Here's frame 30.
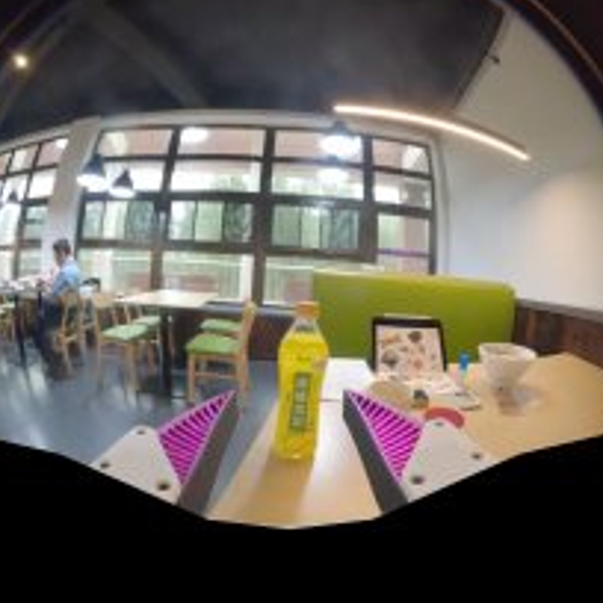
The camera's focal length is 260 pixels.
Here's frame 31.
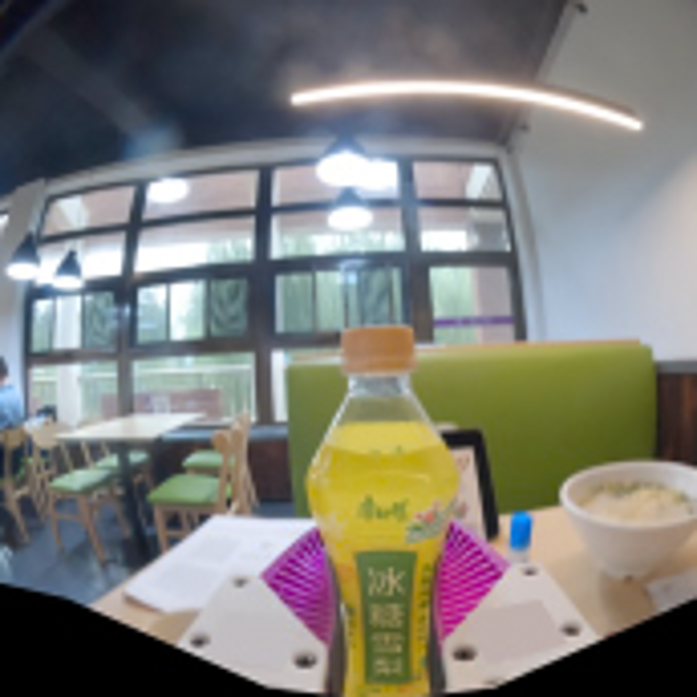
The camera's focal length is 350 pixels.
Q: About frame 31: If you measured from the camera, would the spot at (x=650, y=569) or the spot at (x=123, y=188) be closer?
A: the spot at (x=650, y=569)
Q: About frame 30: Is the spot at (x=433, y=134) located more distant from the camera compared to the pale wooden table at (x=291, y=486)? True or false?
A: true
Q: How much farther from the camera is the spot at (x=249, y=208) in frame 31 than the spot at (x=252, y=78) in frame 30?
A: 0.99 m
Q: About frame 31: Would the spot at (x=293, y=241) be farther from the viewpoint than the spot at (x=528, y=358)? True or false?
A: true
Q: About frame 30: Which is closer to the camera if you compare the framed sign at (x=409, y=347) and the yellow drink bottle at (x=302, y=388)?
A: the yellow drink bottle
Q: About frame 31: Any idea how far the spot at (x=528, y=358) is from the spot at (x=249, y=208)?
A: about 2.79 m
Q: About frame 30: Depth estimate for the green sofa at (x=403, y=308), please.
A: about 1.29 m
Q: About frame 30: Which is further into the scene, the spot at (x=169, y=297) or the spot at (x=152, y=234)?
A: the spot at (x=152, y=234)
